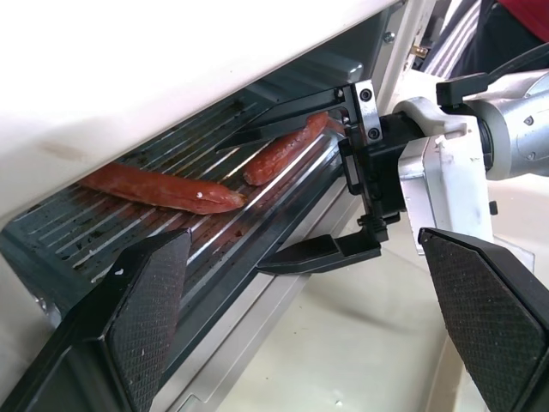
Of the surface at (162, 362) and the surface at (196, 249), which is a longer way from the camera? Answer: the surface at (196, 249)
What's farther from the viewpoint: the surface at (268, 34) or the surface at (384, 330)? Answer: the surface at (384, 330)
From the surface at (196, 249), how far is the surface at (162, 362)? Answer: about 133 mm
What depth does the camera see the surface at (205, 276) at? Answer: about 201 mm
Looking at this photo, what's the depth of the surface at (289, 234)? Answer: about 234 mm
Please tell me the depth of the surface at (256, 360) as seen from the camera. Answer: about 208 mm
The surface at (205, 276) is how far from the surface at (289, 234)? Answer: about 65 mm
